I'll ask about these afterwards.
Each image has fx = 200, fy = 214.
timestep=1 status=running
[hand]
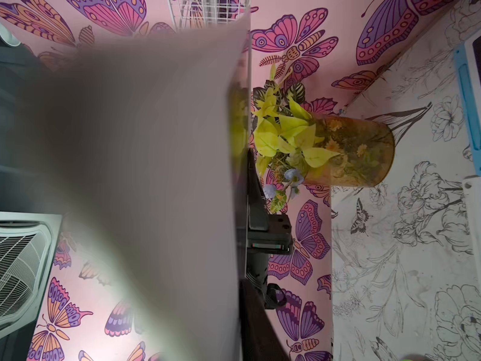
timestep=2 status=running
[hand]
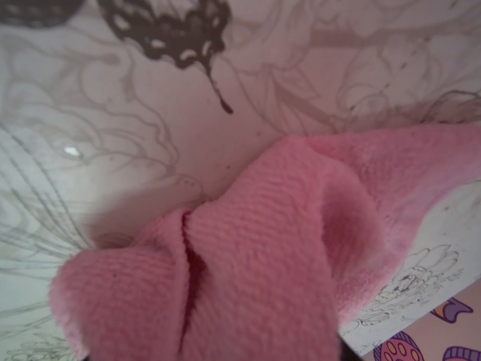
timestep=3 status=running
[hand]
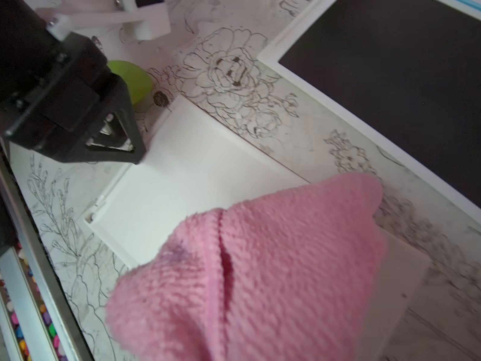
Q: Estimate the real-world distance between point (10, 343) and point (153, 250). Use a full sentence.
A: A straight line from point (10, 343) to point (153, 250) would be 157 mm long.
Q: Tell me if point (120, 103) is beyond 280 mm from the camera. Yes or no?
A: No
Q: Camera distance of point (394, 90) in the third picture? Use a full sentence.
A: The depth of point (394, 90) in the third picture is 193 mm.
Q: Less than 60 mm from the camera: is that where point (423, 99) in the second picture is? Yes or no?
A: No
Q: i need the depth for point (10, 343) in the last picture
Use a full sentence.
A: Measured from the camera, point (10, 343) in the last picture is 170 mm away.
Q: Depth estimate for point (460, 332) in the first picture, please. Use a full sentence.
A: The distance from the camera to point (460, 332) in the first picture is 306 mm.
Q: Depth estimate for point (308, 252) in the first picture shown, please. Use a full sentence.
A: The z-distance from the camera to point (308, 252) in the first picture shown is 724 mm.
